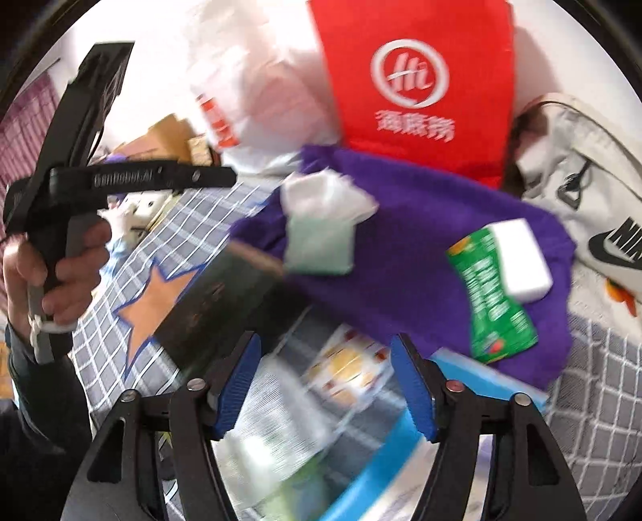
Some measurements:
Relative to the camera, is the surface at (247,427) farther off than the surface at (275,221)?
No.

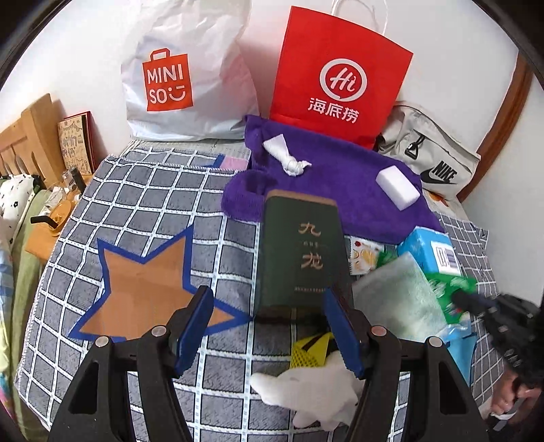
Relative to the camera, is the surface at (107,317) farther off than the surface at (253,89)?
No.

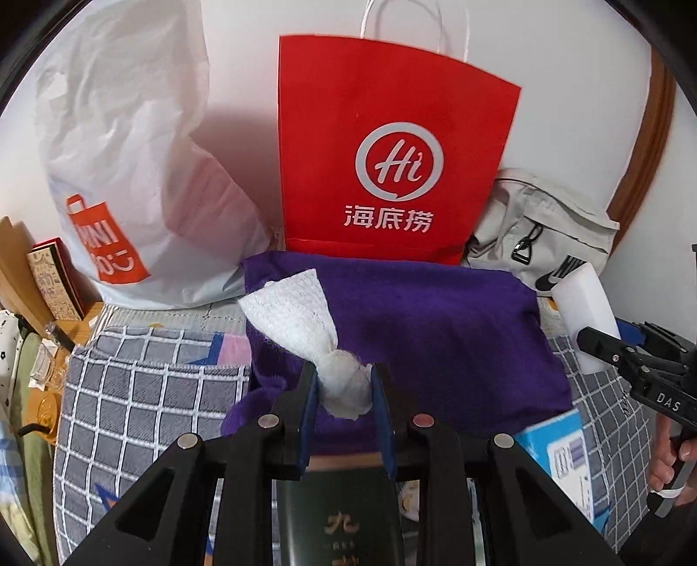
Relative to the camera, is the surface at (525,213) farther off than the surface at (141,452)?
Yes.

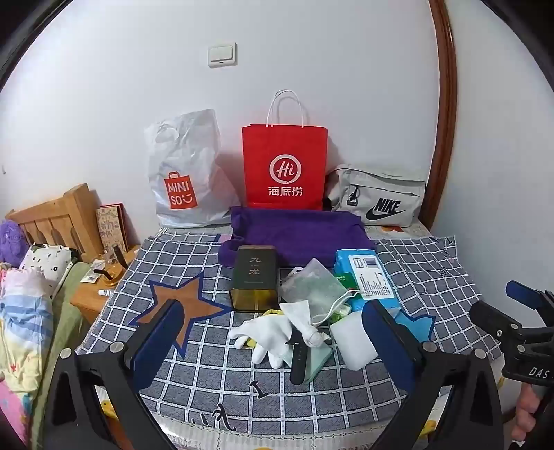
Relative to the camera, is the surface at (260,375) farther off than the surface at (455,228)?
No.

